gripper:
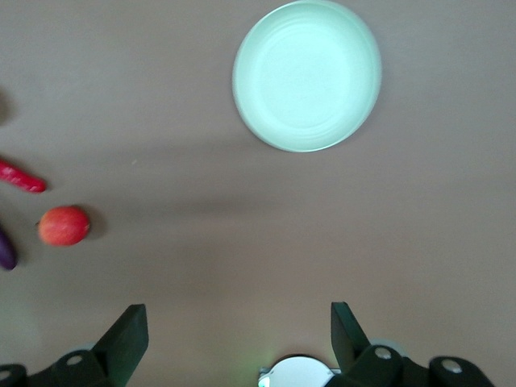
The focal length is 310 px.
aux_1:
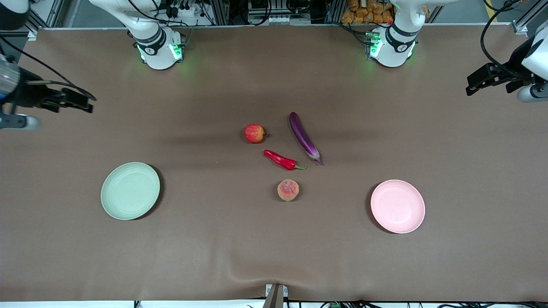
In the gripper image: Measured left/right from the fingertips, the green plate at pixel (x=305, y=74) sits 8.9 cm right.
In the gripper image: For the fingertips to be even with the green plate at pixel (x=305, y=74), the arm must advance 36.6 cm.
